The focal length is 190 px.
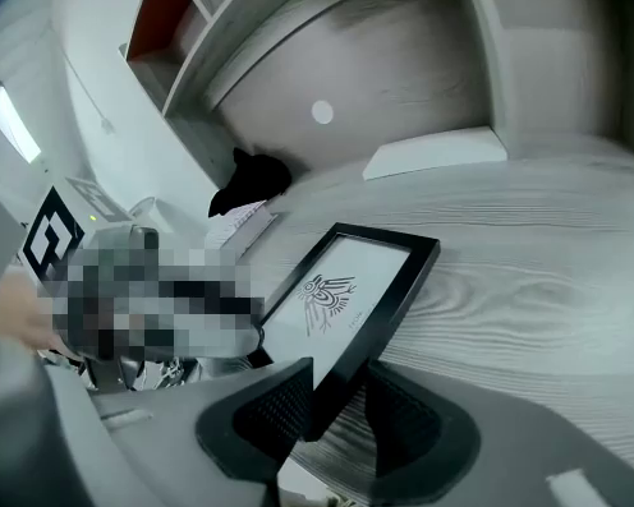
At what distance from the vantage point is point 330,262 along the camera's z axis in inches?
6.65

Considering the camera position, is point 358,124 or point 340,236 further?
point 358,124

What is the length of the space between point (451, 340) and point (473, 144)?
0.270 m

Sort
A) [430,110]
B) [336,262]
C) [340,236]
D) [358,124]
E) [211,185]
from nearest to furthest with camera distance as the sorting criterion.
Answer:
[336,262] → [340,236] → [430,110] → [358,124] → [211,185]

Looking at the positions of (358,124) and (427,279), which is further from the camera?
(358,124)

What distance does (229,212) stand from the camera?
44.0 cm

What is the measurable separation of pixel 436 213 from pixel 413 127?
0.781ft

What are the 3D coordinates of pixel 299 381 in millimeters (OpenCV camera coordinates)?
(-11, 66, 89)

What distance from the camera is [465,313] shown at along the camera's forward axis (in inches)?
3.58

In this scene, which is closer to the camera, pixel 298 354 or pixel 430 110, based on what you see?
pixel 298 354

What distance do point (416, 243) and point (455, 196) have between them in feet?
0.273

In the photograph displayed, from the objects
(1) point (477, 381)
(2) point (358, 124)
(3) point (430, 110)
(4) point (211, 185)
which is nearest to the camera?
(1) point (477, 381)

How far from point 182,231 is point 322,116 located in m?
1.424

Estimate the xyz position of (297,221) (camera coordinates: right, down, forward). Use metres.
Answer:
(-0.031, -0.049, 0.297)

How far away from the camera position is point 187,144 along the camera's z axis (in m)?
0.431

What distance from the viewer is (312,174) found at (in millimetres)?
449

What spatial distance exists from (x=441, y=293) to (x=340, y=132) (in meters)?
0.384

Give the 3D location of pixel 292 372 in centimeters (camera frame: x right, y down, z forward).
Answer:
(-1.4, 5.8, 8.6)

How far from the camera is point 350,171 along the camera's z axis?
338mm

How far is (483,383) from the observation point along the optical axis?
0.062 metres

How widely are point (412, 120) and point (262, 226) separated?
0.326 m

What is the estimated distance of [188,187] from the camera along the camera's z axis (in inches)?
33.81

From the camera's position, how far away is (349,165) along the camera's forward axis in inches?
14.34
